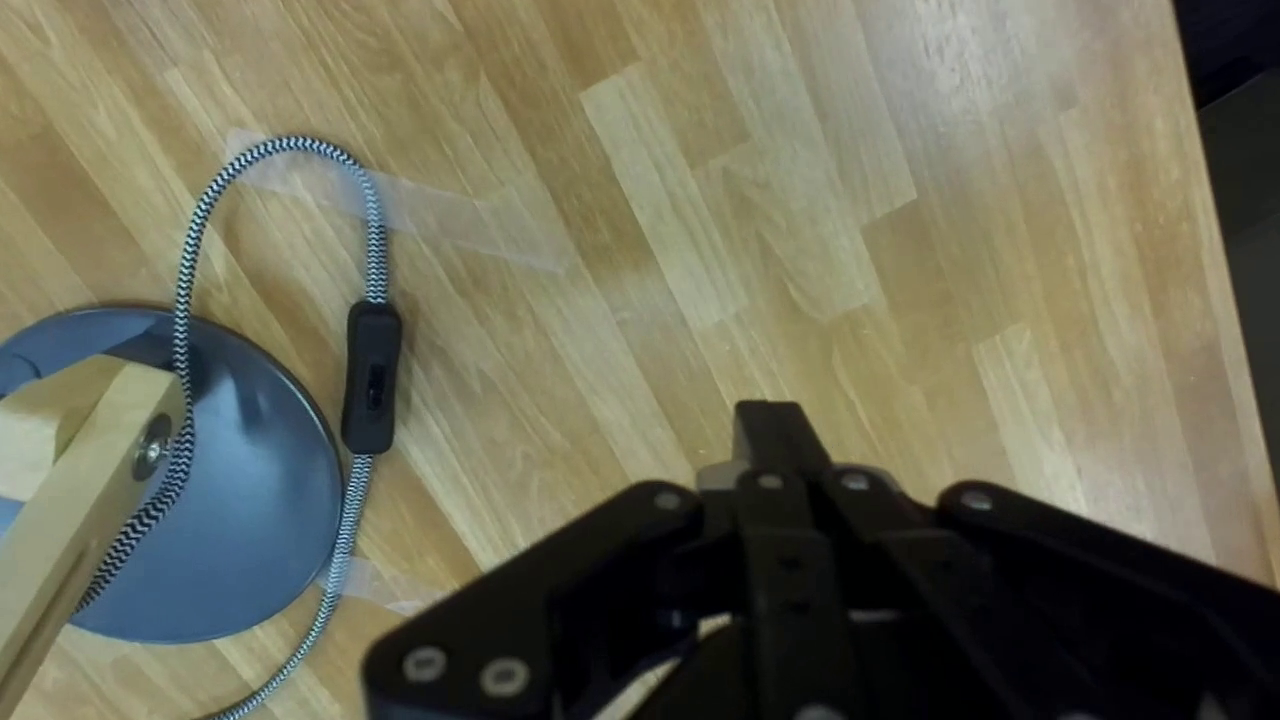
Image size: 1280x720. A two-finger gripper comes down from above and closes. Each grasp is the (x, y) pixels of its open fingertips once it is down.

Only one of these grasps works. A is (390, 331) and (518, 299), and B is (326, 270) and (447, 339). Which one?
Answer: B

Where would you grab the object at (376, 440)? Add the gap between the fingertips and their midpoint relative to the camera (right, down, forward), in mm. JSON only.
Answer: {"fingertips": [[311, 340], [443, 315]], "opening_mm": 51, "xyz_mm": [-102, -14, 286]}

